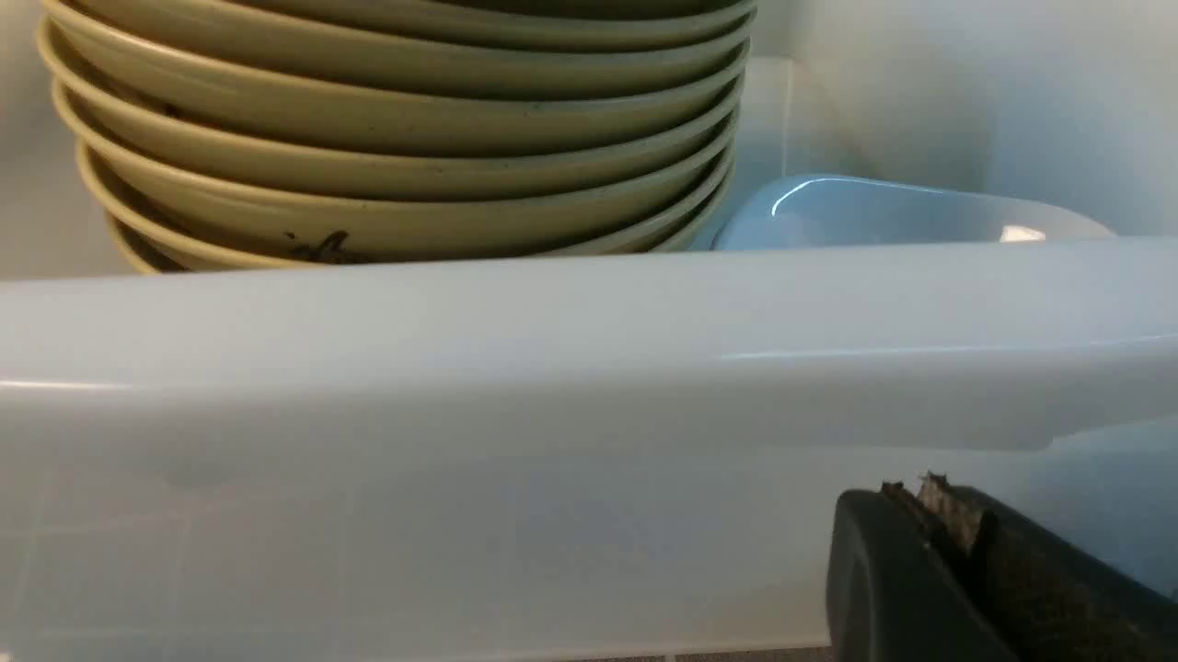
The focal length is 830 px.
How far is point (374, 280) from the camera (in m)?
0.137
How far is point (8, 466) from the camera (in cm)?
12.8
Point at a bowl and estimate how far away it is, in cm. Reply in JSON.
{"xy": [313, 49], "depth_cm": 18.4}
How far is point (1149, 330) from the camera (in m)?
0.128
